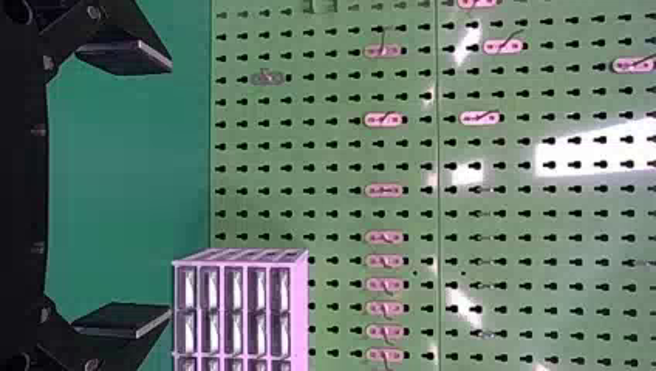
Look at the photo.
measured distance the surface at column 237, row 44 to the surface at column 551, row 309:
89 centimeters
distance camera to the surface at column 435, row 350:
70 centimeters
the surface at column 237, row 44 z-depth:
75 centimeters
the surface at column 627, row 30 distance to camera:
67 centimeters
camera depth of the surface at column 81, row 84:
40 centimeters
